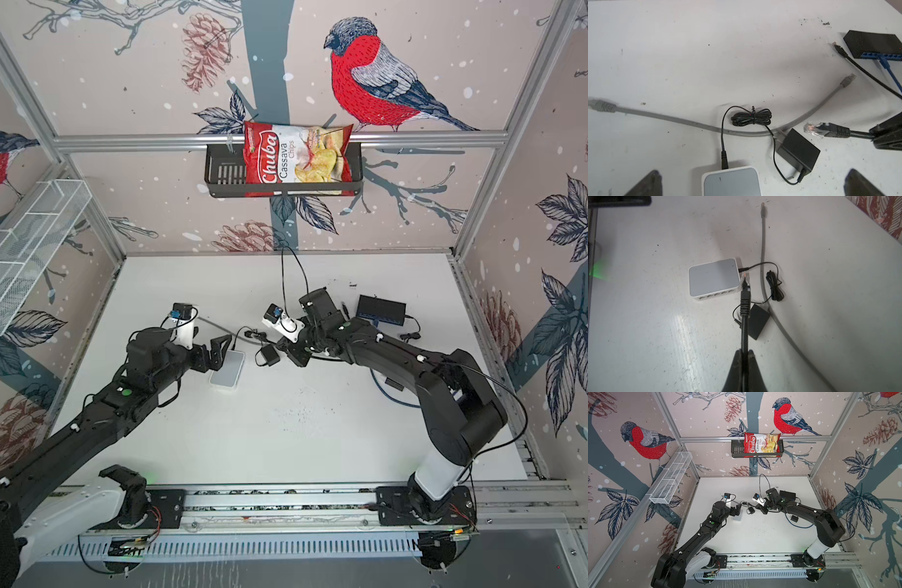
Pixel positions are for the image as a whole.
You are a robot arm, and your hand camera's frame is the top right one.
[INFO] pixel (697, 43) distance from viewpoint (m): 0.372
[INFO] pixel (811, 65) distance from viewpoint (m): 0.393
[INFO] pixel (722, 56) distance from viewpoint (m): 0.366
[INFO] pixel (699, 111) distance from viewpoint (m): 0.302
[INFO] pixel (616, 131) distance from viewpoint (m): 0.269
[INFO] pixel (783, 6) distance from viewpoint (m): 0.491
